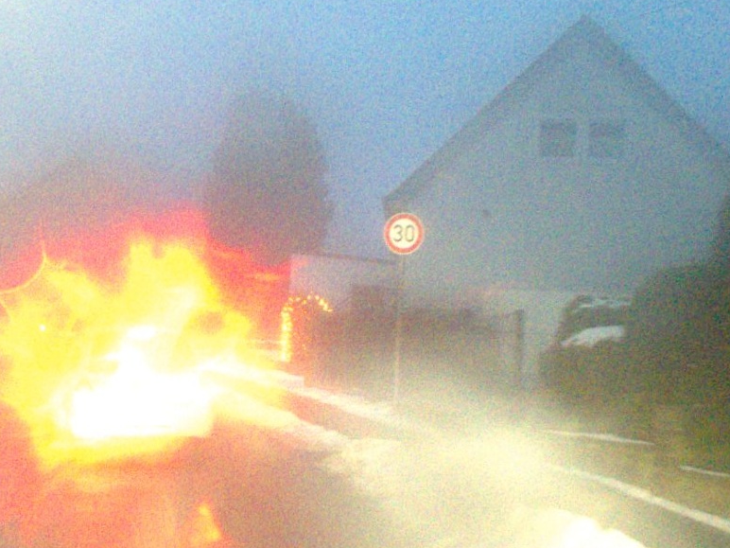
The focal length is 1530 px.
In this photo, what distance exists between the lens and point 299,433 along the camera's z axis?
63.6 feet

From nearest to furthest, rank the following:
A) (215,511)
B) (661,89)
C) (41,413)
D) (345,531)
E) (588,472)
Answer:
1. (345,531)
2. (215,511)
3. (588,472)
4. (41,413)
5. (661,89)

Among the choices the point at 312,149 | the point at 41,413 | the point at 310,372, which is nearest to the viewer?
the point at 41,413

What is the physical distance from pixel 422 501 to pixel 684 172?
92.6 ft

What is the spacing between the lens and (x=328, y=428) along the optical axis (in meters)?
19.0

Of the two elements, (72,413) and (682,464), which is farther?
(72,413)

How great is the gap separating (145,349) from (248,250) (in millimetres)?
38735

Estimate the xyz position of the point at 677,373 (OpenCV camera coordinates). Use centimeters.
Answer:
(256, 78, 1280)

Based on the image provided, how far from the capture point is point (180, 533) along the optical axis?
1095 cm

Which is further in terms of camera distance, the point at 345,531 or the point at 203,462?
the point at 203,462

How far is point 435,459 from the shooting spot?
1392 centimetres

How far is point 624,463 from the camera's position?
14060mm

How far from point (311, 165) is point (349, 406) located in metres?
4.06

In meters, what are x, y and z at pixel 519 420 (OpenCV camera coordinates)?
(1.78, 1.62, 17.89)

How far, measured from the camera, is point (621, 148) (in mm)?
39798

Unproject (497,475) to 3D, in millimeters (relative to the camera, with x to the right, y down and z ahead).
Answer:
(1194, 1746, 13946)

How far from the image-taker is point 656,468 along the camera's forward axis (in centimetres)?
1318

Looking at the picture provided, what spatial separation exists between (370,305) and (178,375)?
24.0ft

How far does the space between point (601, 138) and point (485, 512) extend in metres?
30.1

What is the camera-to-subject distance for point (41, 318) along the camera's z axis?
38908 mm

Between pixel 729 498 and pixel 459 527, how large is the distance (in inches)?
85.2

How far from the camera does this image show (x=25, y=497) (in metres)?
13.3

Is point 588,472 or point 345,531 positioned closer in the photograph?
point 345,531
